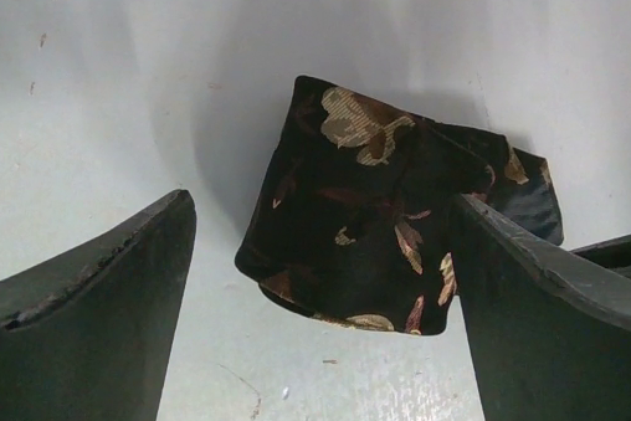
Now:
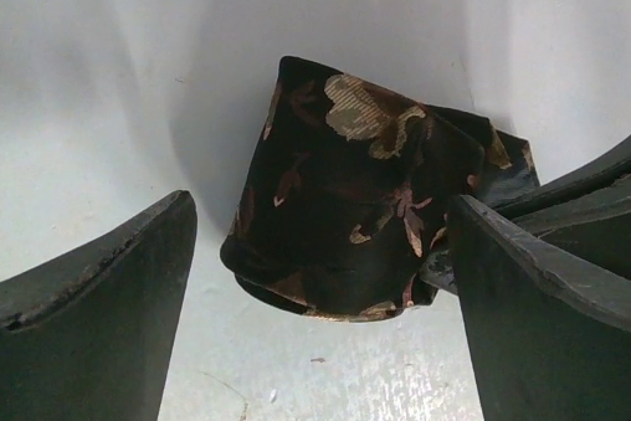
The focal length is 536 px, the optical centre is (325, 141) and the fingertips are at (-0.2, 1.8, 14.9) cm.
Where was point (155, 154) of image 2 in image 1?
[178, 155]
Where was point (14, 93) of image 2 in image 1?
[63, 92]
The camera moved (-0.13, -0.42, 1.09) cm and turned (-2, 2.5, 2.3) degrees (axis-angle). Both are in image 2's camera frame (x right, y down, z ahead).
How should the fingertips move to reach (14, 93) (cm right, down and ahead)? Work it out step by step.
Same point in image 1: (63, 92)
Lens distortion: small, but the shift is too small to rely on once the turn is undone
Estimated depth ≈ 15.4 cm
Right of the camera = (x − centre x) × depth / focal length = (14 − 325) × 15.4 / 536 = -8.9 cm
Down from the camera = (y − centre y) × depth / focal length = (93 − 141) × 15.4 / 536 = -1.4 cm
From the fingertips = (right, down, depth) − fingertips = (-8.9, -1.4, 15.4) − (-0.2, 1.8, 14.9) = (-8.7, -3.2, 0.5) cm
If I closed now, would that point be between the fingertips? no
